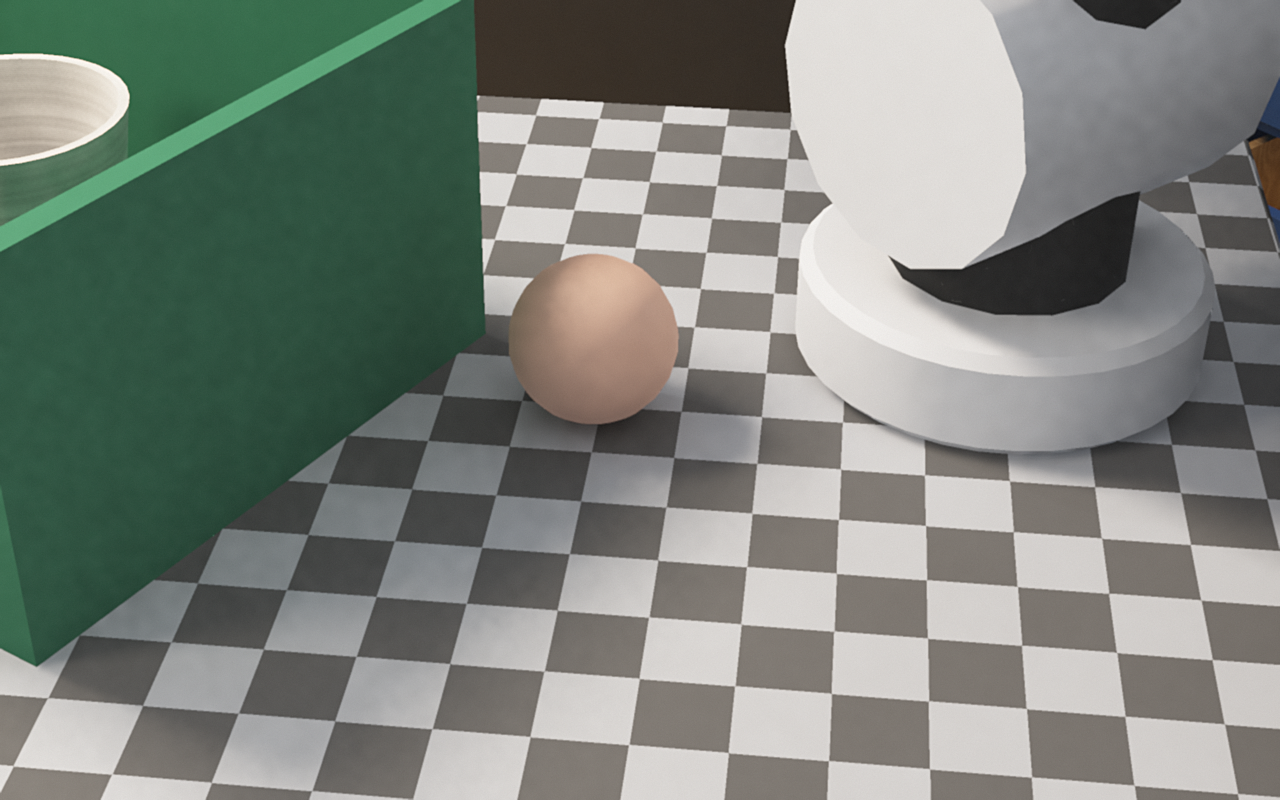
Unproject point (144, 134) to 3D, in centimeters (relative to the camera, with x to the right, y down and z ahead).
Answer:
(-17.3, -9.2, 72.2)

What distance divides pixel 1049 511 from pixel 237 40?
11.78 inches

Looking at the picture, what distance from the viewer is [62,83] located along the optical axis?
67.1cm

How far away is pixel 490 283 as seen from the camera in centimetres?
71.5

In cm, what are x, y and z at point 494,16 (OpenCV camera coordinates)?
(-7.8, -20.7, 111.8)

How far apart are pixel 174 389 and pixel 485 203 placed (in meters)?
0.23

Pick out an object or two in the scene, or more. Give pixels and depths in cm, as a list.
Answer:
- ball (593, 339): 61.0 cm

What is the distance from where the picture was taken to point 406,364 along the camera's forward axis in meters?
0.65

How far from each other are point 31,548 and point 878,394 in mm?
255

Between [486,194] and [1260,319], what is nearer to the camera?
[1260,319]

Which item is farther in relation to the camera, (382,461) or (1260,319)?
(1260,319)

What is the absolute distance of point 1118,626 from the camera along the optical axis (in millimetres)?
566

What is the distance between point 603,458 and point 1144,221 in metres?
0.20

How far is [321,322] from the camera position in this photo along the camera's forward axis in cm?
60.7

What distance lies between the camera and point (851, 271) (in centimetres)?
65.5

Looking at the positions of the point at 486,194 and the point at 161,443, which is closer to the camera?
the point at 161,443

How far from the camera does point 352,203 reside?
60.2 cm

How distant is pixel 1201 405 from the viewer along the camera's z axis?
656 millimetres
